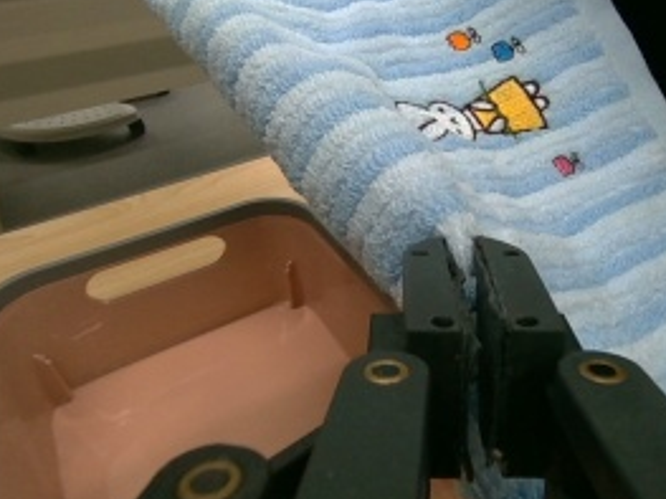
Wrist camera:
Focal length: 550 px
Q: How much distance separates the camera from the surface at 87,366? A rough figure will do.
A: about 36 centimeters
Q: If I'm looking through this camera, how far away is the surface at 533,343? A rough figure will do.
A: about 7 centimeters
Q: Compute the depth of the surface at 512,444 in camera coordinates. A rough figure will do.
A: about 8 centimeters
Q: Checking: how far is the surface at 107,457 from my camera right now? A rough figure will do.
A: about 33 centimeters
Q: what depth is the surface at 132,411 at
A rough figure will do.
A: about 35 centimeters
